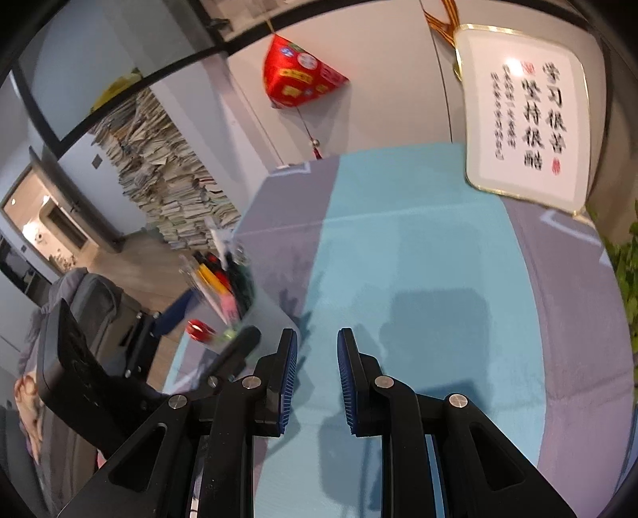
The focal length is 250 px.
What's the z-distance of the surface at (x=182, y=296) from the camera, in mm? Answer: 195 millimetres
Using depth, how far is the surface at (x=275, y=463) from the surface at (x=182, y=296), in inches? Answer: 7.0 inches
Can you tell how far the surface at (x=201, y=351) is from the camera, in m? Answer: 0.286 metres
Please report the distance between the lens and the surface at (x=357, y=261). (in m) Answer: 0.279 metres
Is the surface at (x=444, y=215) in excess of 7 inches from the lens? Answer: Yep
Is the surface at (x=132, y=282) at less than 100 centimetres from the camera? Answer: Nope
